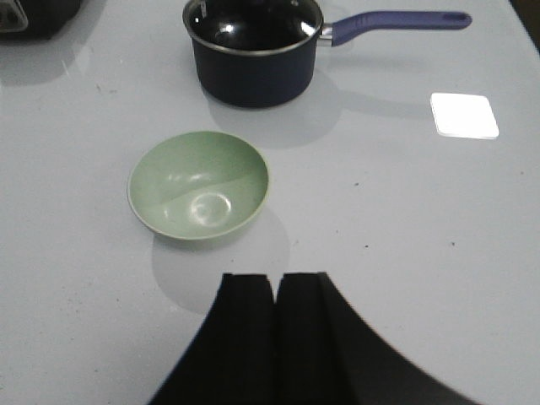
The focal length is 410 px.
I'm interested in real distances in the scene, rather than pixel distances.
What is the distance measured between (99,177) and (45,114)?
0.443 ft

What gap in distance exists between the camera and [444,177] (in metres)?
0.478

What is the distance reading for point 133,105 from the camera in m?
0.540

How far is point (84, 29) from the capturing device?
25.29 inches

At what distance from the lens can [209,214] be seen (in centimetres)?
44.3

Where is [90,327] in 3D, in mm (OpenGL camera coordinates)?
(-154, -118, -366)

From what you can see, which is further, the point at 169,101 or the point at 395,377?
the point at 169,101

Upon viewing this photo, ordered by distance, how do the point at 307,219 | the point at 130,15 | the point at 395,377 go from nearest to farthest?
the point at 395,377, the point at 307,219, the point at 130,15

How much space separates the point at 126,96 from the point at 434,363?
18.41 inches

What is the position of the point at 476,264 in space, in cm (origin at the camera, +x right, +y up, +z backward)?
(20.5, -7.1, -41.2)

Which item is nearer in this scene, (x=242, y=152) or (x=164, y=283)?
(x=164, y=283)

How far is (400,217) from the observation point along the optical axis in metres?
0.443

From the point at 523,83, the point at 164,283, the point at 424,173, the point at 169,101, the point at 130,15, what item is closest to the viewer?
the point at 164,283

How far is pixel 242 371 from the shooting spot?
0.252 feet

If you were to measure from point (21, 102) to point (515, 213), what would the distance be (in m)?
0.604

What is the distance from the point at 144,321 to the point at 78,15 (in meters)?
0.532

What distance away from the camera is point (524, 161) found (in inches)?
19.54

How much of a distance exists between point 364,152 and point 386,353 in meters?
0.437

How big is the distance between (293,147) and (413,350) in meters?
0.257

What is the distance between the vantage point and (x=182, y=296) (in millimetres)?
385

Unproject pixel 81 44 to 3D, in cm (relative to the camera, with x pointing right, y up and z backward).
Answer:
(-27.4, 21.9, -61.9)

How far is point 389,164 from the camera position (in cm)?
48.8

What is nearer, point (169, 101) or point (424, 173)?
point (424, 173)
